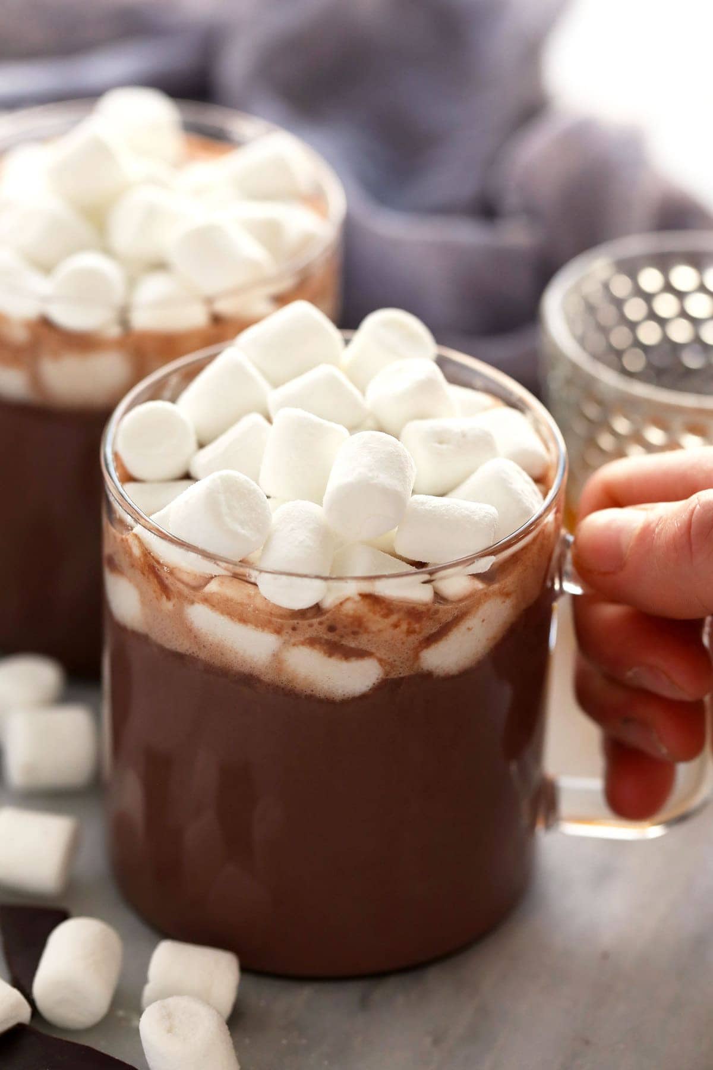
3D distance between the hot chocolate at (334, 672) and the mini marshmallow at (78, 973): 0.069 m
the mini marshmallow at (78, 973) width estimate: 0.013 m
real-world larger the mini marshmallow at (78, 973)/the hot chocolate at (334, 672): the hot chocolate
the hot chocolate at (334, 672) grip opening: 0.071 m
